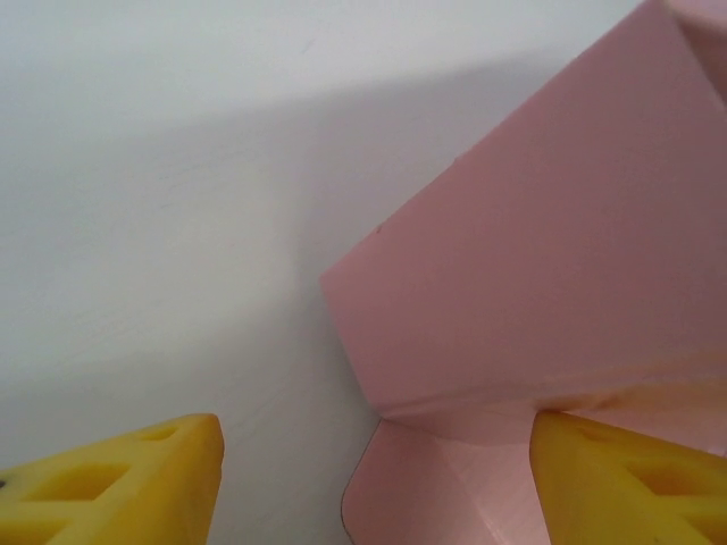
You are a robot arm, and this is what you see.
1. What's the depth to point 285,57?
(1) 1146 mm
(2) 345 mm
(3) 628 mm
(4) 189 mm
(4) 189 mm
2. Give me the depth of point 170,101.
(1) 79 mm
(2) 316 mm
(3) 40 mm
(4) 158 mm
(4) 158 mm
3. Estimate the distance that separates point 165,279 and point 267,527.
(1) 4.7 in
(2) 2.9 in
(2) 2.9 in
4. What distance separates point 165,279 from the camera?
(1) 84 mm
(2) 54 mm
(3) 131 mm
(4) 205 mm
(3) 131 mm
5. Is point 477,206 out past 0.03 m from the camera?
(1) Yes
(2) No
(1) Yes
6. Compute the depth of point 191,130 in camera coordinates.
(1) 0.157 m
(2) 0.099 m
(1) 0.157 m
